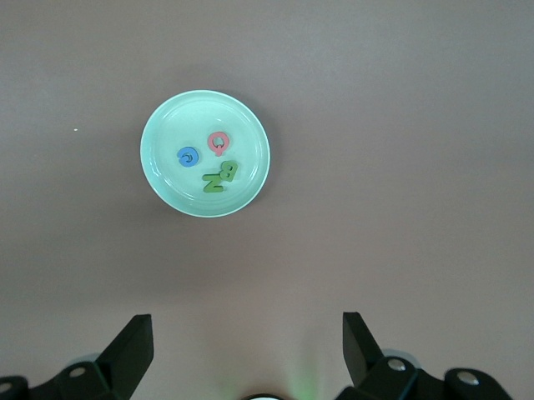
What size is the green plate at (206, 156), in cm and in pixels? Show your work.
True size ≈ 19.8 cm
Edges: (176, 95), (234, 211)
Size in pixels = √((234 − 176)² + (211 − 95)²) = 130 px
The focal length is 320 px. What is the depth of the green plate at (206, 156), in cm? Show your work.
Depth = focal length × true size ÷ size in pixels = 320 × 19.8 ÷ 130 = 48.7 cm
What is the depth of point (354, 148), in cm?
52.7
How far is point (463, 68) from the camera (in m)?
0.492
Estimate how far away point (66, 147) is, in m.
0.511
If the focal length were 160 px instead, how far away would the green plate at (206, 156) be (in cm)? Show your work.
Depth = focal length × true size ÷ size in pixels = 160 × 19.8 ÷ 130 = 24.4 cm
